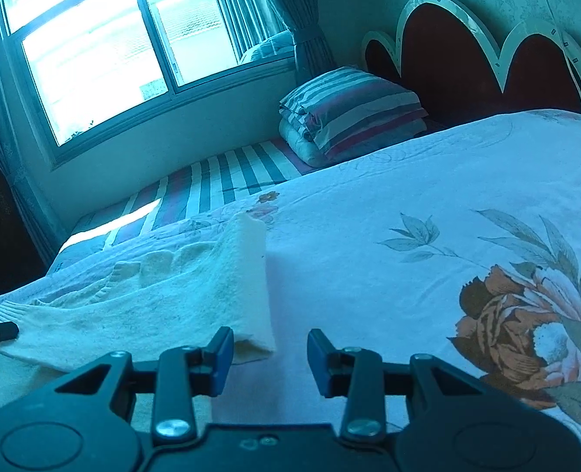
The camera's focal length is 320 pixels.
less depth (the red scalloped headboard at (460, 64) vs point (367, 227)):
Point (367, 227)
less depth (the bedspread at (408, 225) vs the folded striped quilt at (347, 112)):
The bedspread
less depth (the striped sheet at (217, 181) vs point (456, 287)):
Point (456, 287)
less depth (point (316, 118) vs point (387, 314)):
Point (387, 314)
